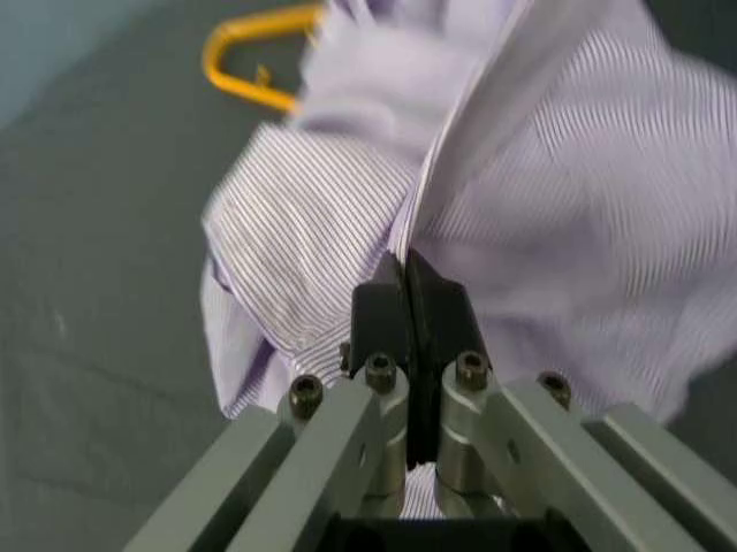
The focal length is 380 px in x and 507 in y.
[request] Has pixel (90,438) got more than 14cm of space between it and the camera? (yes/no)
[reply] yes
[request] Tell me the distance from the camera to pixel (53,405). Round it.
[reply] 35cm
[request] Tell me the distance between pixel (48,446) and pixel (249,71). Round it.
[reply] 32cm
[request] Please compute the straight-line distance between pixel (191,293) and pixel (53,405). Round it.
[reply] 16cm
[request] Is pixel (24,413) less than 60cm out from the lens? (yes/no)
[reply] yes
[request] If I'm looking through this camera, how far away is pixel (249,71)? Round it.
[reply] 36cm
